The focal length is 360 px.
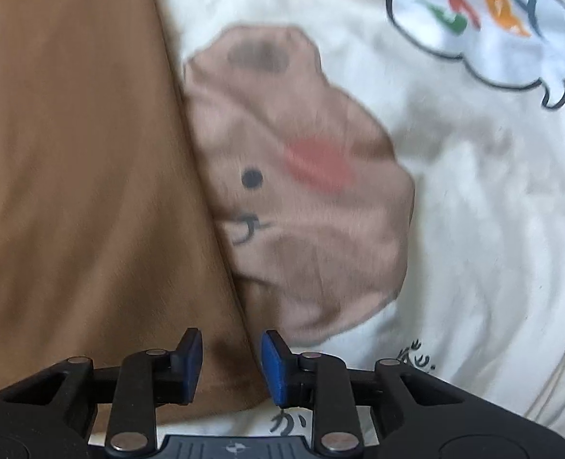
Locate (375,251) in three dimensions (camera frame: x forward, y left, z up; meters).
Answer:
(0.171, -0.045, -0.010)

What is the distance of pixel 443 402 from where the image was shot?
0.234 ft

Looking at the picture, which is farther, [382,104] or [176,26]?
[176,26]

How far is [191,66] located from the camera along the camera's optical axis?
0.190 m

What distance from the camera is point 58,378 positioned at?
71 mm

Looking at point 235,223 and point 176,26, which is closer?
point 235,223

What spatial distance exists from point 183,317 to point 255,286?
1.59 inches

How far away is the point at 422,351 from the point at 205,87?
18.6 cm

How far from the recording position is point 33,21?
208 millimetres

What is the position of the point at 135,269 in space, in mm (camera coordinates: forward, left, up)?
(177, 77, -20)

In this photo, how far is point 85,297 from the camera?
179 mm

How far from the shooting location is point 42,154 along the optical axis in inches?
7.54

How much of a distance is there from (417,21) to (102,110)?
0.200 m

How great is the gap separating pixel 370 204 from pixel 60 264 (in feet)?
0.579

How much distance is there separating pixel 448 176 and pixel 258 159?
0.341 ft

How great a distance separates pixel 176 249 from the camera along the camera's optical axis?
6.93 inches

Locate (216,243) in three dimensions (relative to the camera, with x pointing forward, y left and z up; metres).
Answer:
(0.177, 0.033, -0.007)

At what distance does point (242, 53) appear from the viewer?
190 millimetres

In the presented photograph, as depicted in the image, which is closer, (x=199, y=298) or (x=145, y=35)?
(x=199, y=298)

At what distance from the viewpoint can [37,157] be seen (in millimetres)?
192

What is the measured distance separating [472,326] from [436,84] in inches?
5.29
